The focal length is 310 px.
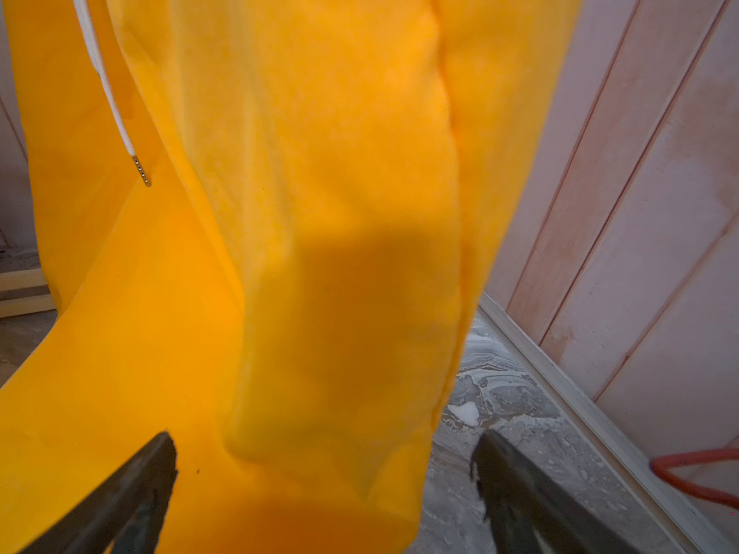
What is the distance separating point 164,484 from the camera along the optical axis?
0.234ft

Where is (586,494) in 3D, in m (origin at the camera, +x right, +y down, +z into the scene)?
(0.134, 0.128, 0.217)

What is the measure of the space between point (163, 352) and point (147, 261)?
62 mm

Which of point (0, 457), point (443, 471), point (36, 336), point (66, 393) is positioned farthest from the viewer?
point (36, 336)

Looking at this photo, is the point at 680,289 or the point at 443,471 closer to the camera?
the point at 443,471

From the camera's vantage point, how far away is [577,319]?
0.321 meters

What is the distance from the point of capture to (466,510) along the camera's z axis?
196mm

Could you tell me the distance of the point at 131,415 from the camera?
6.18 inches

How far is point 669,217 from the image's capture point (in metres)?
0.252

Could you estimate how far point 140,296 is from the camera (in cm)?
18.7

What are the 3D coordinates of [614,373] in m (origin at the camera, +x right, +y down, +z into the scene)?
(0.204, 0.076, 0.294)

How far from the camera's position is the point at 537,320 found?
357 mm

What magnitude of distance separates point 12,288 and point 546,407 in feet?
1.661

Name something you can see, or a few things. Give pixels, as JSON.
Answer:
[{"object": "orange leg", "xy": [311, 239]}]

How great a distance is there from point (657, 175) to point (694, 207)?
0.031 m

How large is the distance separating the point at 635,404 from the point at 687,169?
0.550 feet

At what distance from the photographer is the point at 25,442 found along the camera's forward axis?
0.136 m

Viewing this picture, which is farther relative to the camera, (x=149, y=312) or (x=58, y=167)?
(x=58, y=167)
